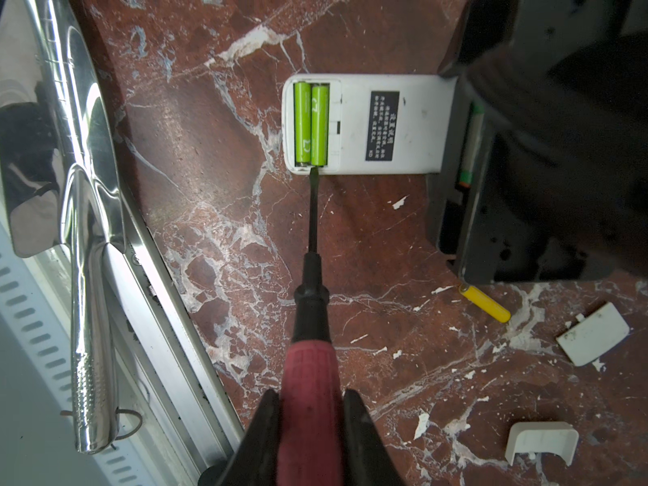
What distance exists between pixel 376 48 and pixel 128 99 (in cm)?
16.6

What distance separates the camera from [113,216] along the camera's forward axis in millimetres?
183

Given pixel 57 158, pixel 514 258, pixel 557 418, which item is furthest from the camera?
pixel 557 418

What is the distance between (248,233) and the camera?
7.90 inches

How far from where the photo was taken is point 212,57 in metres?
0.174

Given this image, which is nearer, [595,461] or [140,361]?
[140,361]

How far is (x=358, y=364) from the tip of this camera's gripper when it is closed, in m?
0.150

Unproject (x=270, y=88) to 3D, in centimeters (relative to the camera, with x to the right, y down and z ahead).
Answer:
(-3.6, -9.6, 18.1)

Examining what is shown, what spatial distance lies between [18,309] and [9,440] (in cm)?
12.1

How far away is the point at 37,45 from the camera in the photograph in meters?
0.152

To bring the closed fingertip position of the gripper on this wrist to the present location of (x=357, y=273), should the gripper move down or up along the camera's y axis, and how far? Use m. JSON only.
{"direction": "up", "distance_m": 0.028}

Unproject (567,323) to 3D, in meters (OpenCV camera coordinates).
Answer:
(0.201, 0.063, 0.239)

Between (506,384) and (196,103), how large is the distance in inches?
12.81

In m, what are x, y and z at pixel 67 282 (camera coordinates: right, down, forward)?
(-0.194, 0.027, 0.194)

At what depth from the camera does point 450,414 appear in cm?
25.2

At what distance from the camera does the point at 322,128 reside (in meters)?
0.166

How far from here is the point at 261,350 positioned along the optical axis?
22.3cm

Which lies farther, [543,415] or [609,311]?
[543,415]

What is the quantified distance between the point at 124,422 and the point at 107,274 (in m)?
0.122

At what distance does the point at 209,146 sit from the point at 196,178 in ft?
0.075

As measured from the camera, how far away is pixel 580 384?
25.4cm

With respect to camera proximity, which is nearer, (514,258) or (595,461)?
(514,258)

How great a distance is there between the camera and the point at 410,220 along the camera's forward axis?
209 mm

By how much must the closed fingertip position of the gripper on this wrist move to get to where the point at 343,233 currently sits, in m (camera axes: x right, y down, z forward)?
(0.021, -0.057, 0.113)

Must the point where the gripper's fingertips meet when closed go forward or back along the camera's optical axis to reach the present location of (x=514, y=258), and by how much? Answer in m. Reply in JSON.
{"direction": "forward", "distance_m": 0.021}

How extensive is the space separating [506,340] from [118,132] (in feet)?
1.091

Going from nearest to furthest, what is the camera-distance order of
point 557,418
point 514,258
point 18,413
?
point 514,258, point 18,413, point 557,418
